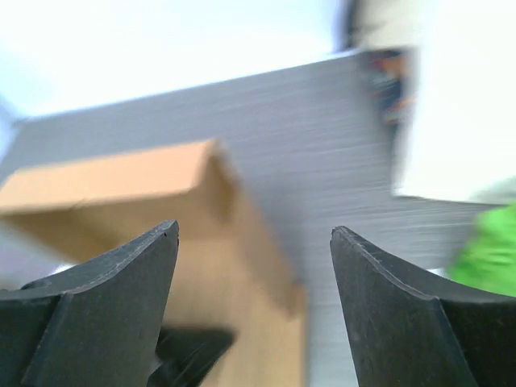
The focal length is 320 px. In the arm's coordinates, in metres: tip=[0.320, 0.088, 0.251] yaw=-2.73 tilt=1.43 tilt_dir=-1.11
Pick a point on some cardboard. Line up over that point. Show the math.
Cardboard: pixel (180, 191)
Going straight down, the gripper lands at: (324, 318)
Offset right in the picture ≈ -0.082 m
Offset up in the picture ≈ 0.070 m
Picture right, in the arm's axes = (cos(yaw), sin(yaw)) = (cos(-2.73), sin(-2.73)) = (-0.916, -0.400)
Picture up, in the arm's axes = (-sin(yaw), cos(yaw)) = (0.400, -0.916)
Move = offset right · picture right + offset up · picture up = -0.082 · (-0.916, -0.400) + 0.070 · (0.400, -0.916) = (0.103, -0.031) m
Goal = tip + move = (0.320, 0.088) + (0.103, -0.031) = (0.423, 0.057) m
Length of the move = √(0.103² + (-0.031)²) = 0.108 m
Lined up to begin with (within 0.02 m)? 0.108 ≥ 0.02, so no
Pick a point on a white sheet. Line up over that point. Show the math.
White sheet: pixel (455, 149)
Going straight down, the gripper lands at: (324, 318)
Offset right in the picture ≈ 0.156 m
Offset up in the picture ≈ 0.143 m
Picture right, in the arm's axes = (cos(yaw), sin(yaw)) = (cos(-2.73), sin(-2.73)) = (-0.916, -0.400)
Picture up, in the arm's axes = (-sin(yaw), cos(yaw)) = (0.400, -0.916)
Move = offset right · picture right + offset up · picture up = 0.156 · (-0.916, -0.400) + 0.143 · (0.400, -0.916) = (-0.086, -0.193) m
Goal = tip + move = (0.320, 0.088) + (-0.086, -0.193) = (0.234, -0.105) m
Length of the move = √((-0.086)² + (-0.193)²) = 0.211 m
Lined up to begin with (within 0.02 m)? 0.211 ≥ 0.02, so no
